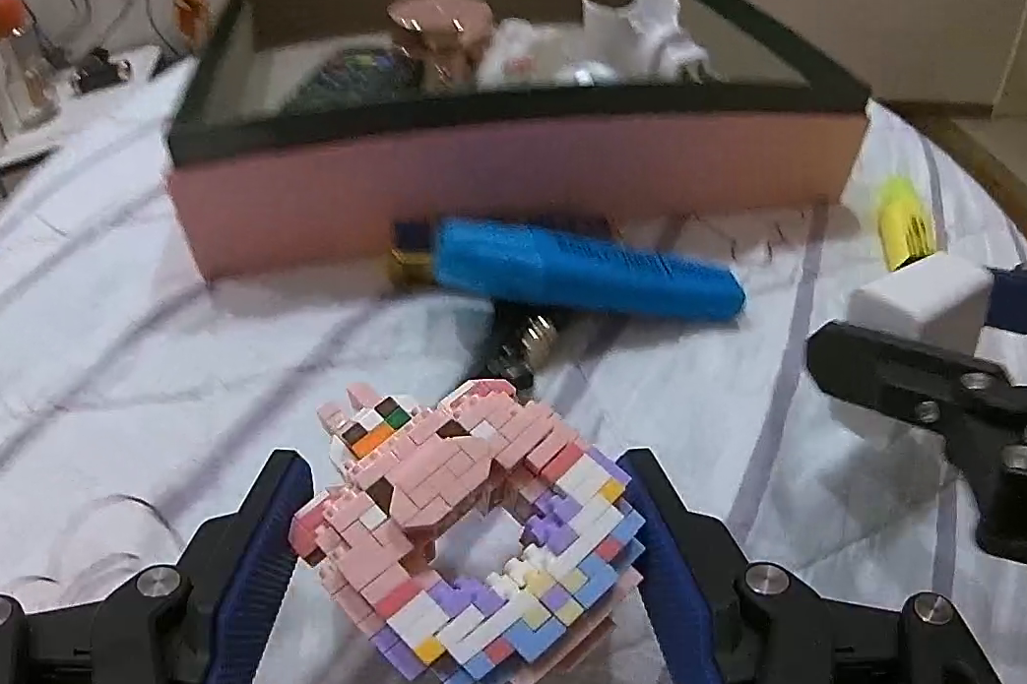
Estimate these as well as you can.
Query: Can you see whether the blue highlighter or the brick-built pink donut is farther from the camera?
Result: The blue highlighter.
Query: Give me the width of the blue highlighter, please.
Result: Approximately 2.2 centimetres.
